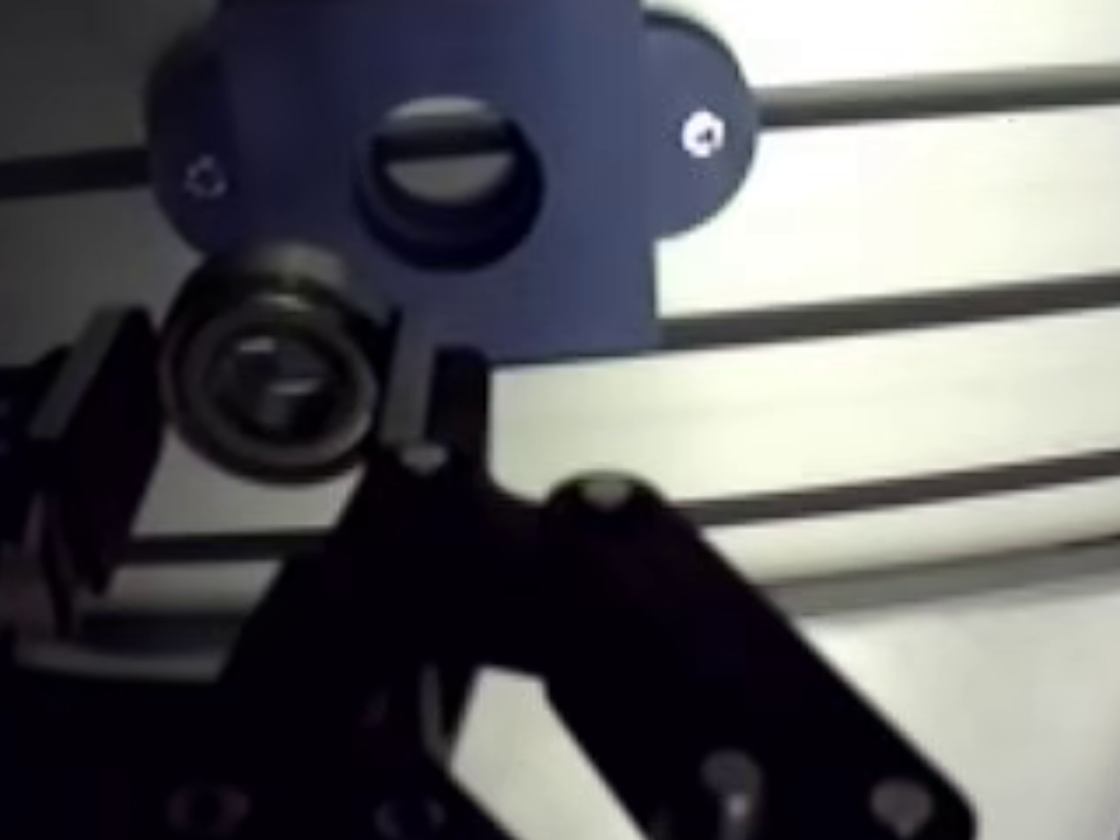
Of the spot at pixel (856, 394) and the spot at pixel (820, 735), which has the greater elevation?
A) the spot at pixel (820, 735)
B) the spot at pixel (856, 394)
A
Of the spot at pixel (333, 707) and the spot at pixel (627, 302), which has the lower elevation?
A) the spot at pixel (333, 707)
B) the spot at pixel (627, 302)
B
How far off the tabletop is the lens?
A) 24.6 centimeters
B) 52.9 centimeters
A
